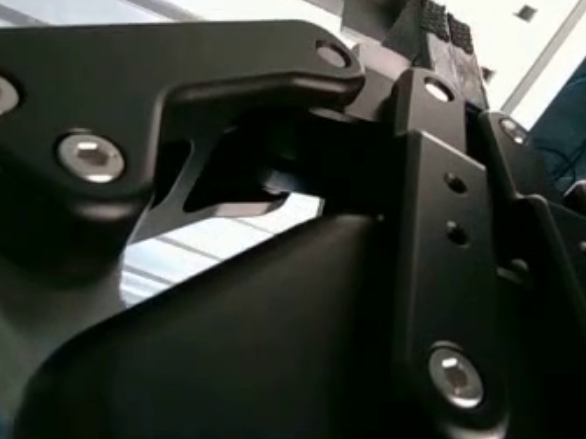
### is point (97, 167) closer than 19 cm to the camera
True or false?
true

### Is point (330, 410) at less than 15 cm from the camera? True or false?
true

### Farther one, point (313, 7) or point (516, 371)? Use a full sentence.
Comparing point (516, 371) and point (313, 7), the more distant object is point (313, 7).

